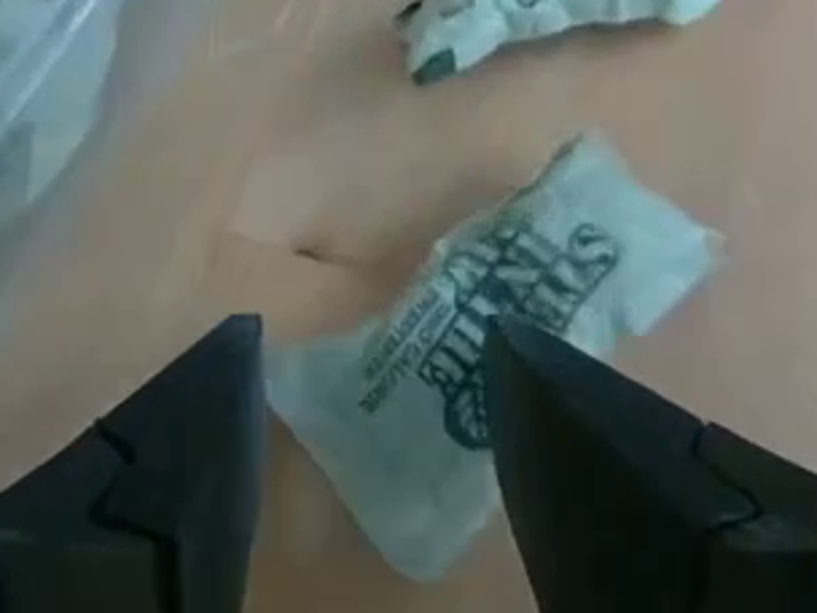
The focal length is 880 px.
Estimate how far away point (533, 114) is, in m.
0.132
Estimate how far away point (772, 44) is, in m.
0.135
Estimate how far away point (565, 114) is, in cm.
13.2
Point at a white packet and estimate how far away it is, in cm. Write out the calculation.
Pixel: (587, 256)
Edges: (337, 488), (621, 165)
Size in the image = √((621 − 337)² + (488 − 165)²) = 430 px
Actual size ≈ 5.9 cm
Distance from the camera = focal length × actual size / size in the image = 880 × 5.9 / 430 = 12.1 cm
